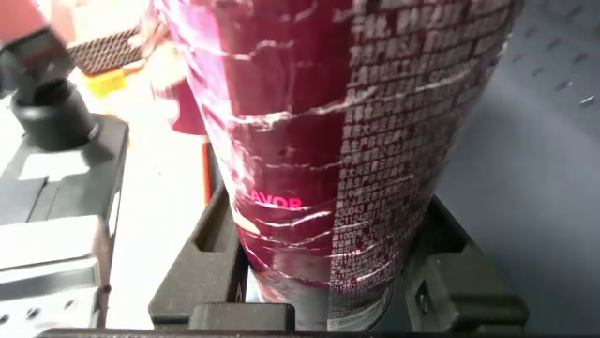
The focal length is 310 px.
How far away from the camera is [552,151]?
0.804ft

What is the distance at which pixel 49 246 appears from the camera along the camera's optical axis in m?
0.304

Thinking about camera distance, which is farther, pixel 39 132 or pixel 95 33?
pixel 95 33

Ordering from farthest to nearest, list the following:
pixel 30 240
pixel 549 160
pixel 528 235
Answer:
pixel 30 240, pixel 549 160, pixel 528 235

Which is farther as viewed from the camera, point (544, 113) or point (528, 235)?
point (544, 113)

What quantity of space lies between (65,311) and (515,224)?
14.53 inches

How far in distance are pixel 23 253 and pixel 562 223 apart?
0.451 m

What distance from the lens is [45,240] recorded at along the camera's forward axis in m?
0.308

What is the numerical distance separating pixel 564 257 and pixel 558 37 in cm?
19.2

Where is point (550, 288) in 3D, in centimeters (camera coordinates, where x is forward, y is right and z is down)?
(17.1, 14.1, 6.7)

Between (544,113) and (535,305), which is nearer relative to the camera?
(535,305)

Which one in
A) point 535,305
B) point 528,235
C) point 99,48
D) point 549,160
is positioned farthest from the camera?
point 99,48

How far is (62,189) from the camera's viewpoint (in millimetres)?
363

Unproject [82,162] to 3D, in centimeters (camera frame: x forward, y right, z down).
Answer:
(38.9, -27.5, -0.7)

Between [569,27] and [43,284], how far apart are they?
0.511m

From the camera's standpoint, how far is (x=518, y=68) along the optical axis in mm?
300

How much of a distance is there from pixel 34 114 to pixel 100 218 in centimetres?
14.7

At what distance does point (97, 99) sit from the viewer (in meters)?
0.573

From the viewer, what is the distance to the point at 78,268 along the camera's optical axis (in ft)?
0.954

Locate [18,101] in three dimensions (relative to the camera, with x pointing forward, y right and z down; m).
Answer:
(0.347, -0.317, -0.075)

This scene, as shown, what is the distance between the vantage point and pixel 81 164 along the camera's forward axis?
1.271ft

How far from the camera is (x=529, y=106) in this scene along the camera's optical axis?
0.944 feet

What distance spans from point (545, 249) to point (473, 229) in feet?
0.130
